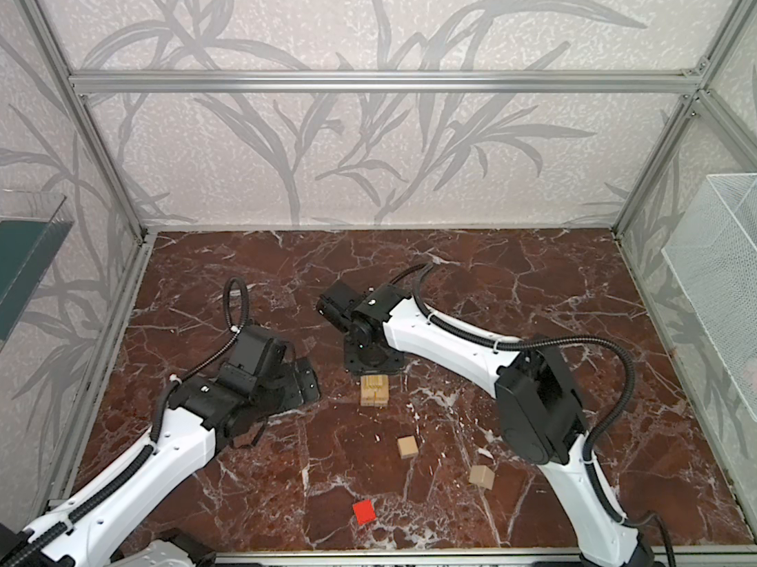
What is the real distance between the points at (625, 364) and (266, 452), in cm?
60.8
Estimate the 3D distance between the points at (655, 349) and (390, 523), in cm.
64.3
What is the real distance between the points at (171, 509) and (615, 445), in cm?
77.2
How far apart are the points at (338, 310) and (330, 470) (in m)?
0.298
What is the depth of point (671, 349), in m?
1.079
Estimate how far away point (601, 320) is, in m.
1.075
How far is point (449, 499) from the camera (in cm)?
84.2
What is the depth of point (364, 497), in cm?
84.2
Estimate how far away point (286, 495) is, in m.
0.846
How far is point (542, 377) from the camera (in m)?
0.617
